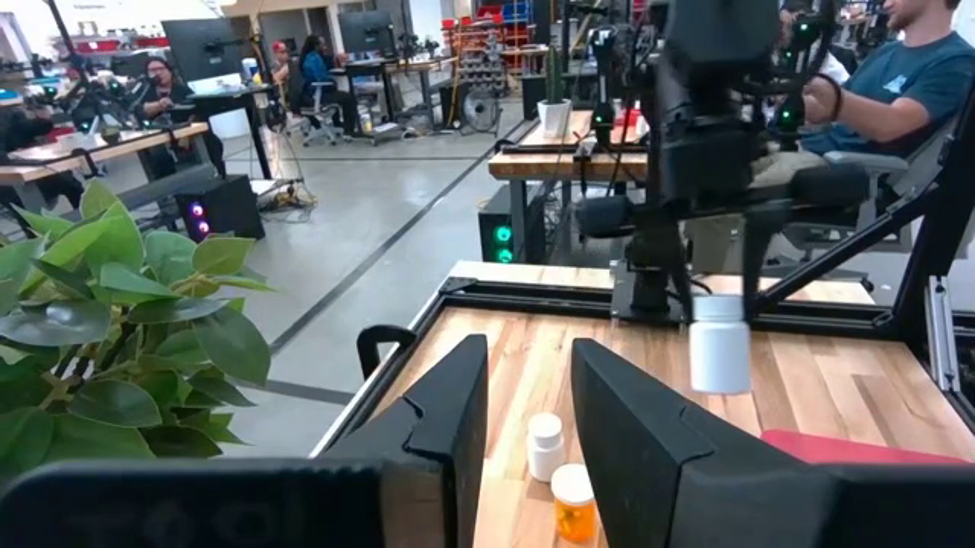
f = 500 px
**To get the white cap at (570, 478) over to the plant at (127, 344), would it have to move closer to the camera or farther from the camera?**
closer

**keeping the gripper still, which horizontal direction in the frame should the white cap at (570, 478) go to line up with it?**
left

**jaws left of the plant? Reply YES or NO.**
NO

